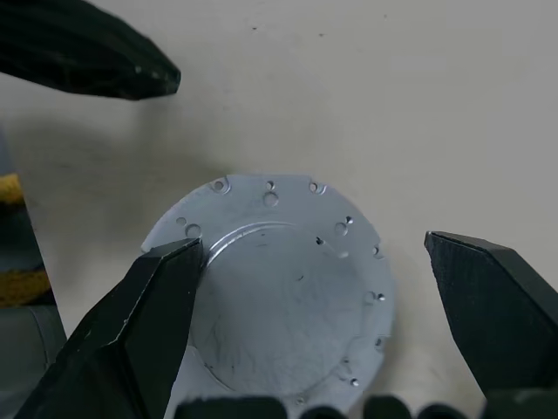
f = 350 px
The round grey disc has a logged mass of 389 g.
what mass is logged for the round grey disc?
389 g
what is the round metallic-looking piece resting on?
a pale, flat surface
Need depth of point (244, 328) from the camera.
95 mm
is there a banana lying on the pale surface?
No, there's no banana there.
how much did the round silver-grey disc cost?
Can't tell its cost from the photo.
